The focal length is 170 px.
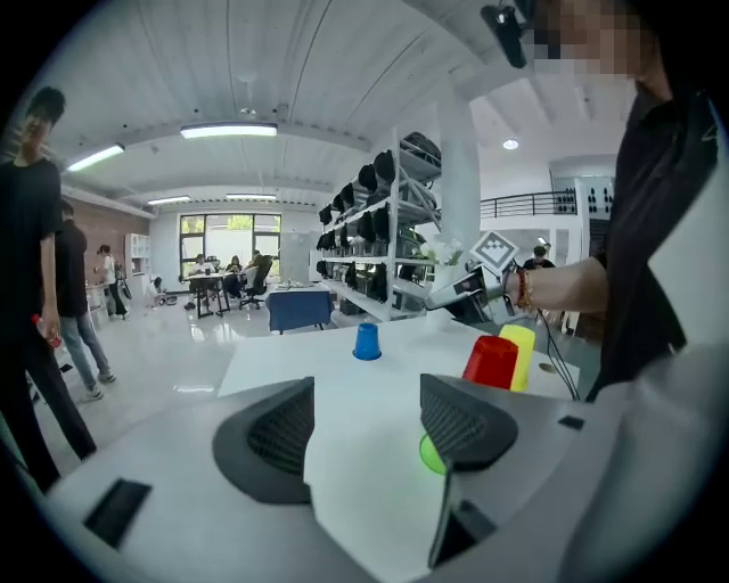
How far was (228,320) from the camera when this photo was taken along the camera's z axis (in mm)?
2465

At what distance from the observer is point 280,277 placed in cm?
497.3

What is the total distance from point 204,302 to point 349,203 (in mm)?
3754

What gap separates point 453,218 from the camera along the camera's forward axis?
3.760 ft

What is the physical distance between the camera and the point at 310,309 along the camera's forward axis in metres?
1.824

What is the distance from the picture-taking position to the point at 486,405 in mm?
55

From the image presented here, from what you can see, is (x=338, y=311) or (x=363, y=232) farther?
(x=338, y=311)

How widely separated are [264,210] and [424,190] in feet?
15.273

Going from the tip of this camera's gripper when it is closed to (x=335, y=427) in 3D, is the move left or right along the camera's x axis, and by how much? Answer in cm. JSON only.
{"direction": "left", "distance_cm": 5.1}

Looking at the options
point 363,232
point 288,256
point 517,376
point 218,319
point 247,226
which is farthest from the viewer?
point 288,256

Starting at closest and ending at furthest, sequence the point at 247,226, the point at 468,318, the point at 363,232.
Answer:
the point at 468,318
the point at 363,232
the point at 247,226

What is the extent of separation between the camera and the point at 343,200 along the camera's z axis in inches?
71.40

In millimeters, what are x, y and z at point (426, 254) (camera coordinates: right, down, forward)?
(222, -141, 593)

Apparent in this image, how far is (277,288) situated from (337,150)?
2.523m

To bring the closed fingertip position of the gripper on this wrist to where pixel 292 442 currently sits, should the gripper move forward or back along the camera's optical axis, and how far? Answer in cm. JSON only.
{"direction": "back", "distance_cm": 4.6}

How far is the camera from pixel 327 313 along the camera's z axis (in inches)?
75.34

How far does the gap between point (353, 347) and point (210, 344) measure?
2347mm

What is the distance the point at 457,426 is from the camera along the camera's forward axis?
62mm

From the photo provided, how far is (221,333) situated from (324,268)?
6.010 feet

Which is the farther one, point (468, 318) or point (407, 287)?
point (407, 287)

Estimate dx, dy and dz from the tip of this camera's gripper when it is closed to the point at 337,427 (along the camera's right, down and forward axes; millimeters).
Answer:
(-48, 143, 102)

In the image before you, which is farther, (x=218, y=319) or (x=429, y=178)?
(x=218, y=319)

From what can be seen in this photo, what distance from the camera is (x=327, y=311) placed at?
6.270 ft

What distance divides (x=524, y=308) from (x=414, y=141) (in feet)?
4.924

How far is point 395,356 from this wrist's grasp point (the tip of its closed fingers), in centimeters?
33.1

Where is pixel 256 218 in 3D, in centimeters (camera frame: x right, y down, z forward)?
(-299.4, -209.3, 408.6)

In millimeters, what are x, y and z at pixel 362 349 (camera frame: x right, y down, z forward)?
(-5, 132, 396)
